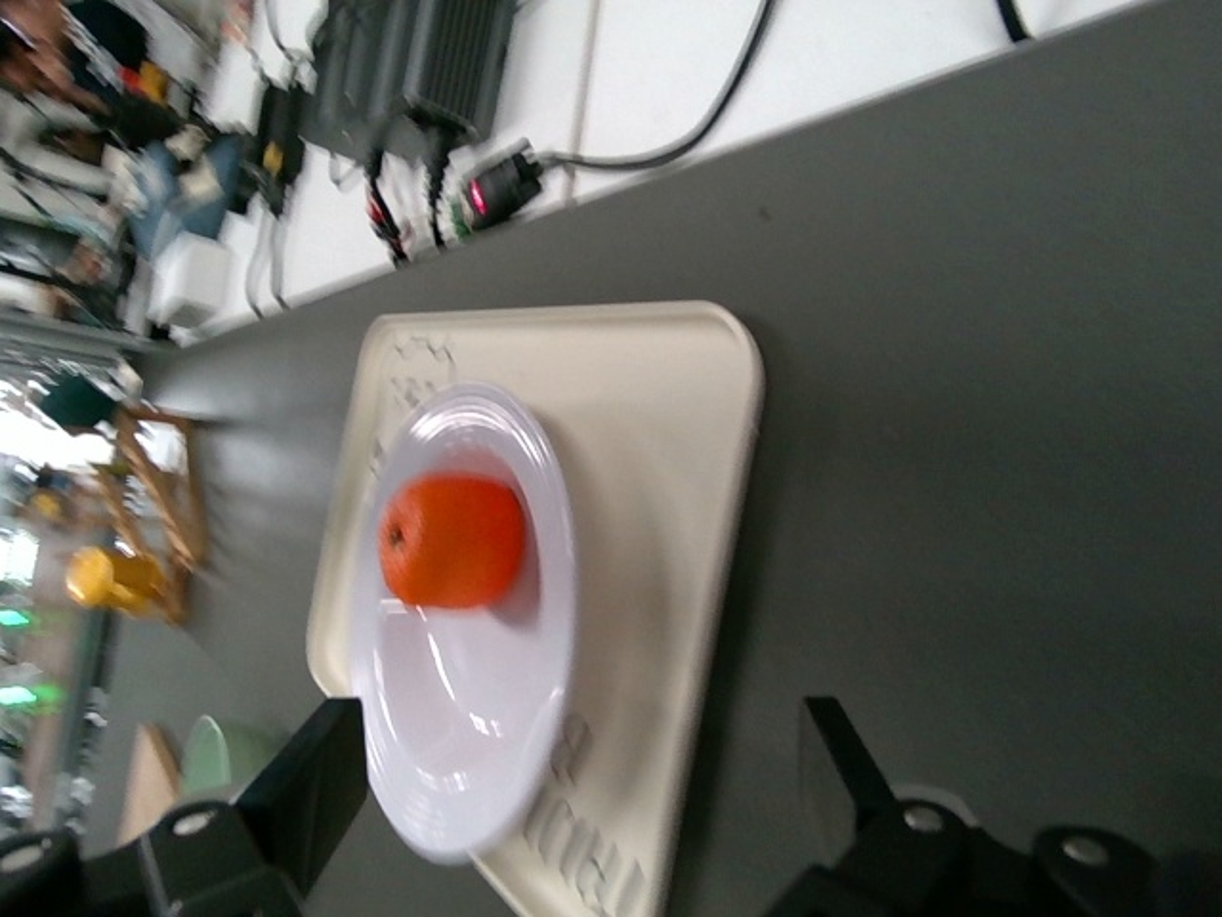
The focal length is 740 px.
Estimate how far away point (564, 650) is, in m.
0.29
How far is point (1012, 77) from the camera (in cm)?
22.1
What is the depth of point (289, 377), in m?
0.72
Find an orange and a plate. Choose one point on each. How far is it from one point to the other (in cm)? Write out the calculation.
Orange: at (451, 533), depth ≈ 34.5 cm
Plate: at (461, 688), depth ≈ 40.1 cm
Difference in the image plane ≈ 9.0 cm
Depth difference = 40.1 − 34.5 = 5.6 cm
Straight-line distance = √(difference in the image plane² + depth difference²) = √(9.0² + 5.6²) = 10.6 cm
